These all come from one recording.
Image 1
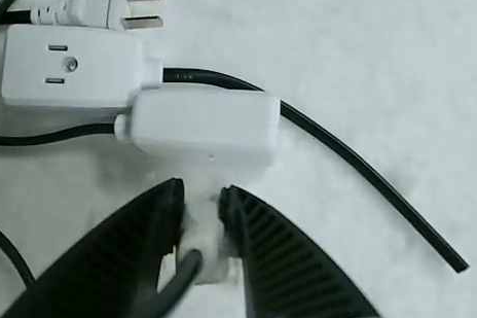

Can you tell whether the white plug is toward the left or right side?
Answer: left
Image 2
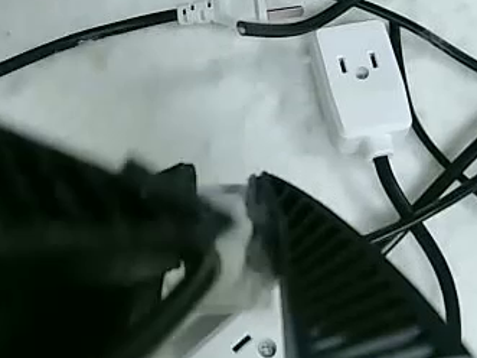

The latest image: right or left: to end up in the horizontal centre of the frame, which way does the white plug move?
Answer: left
